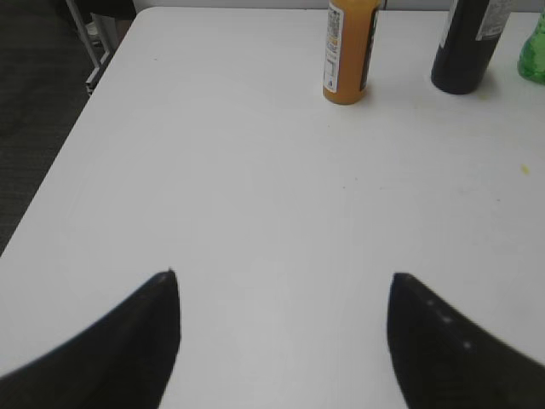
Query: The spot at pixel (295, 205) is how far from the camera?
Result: 39.9 centimeters
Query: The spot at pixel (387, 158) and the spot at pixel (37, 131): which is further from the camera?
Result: the spot at pixel (37, 131)
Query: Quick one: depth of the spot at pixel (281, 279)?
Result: 35.0 centimeters
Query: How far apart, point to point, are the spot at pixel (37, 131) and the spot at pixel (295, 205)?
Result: 143.8 centimeters
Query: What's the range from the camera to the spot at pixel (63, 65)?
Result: 177.5 centimeters
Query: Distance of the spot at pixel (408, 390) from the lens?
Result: 10.4 centimeters
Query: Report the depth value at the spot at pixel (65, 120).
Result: 155.1 centimeters
